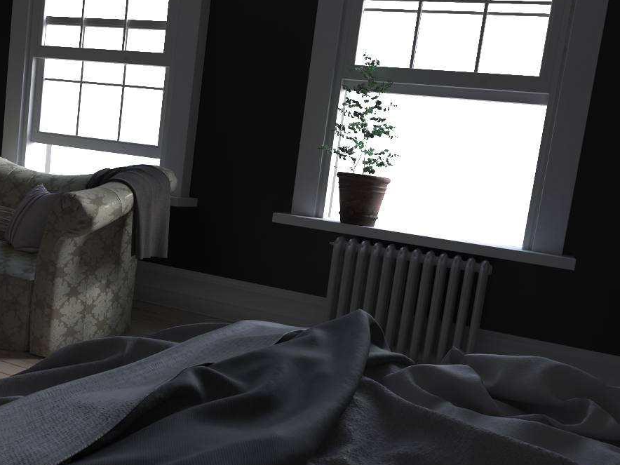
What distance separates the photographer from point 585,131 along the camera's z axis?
3.99 metres

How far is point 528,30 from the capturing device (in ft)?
13.1

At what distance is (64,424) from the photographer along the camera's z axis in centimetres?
103

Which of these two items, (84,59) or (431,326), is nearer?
(431,326)

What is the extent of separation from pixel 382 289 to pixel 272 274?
1.02 meters

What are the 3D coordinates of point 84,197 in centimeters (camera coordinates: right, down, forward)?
(-121, -19, 330)

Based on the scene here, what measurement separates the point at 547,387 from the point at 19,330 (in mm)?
2985

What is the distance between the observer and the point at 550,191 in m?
3.95

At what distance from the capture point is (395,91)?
433cm

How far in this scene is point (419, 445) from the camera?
122 centimetres

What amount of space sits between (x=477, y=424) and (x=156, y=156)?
4098mm

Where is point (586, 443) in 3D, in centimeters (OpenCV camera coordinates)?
(57, 43, 127)

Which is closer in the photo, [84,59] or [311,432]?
[311,432]

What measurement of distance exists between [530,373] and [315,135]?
3.15m

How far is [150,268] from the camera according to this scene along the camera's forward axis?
509 centimetres

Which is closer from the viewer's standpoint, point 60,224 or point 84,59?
point 60,224

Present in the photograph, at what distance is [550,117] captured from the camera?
156 inches

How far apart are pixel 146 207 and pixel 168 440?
9.09 feet

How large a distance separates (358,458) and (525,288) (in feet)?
10.7

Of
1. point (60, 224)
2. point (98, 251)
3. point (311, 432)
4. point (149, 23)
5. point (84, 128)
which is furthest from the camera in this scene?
point (84, 128)

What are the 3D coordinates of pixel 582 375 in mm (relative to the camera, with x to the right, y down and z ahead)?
(643, 338, 1475)

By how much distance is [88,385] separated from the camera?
1.24m

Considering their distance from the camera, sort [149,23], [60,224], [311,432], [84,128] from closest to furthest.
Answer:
[311,432], [60,224], [149,23], [84,128]
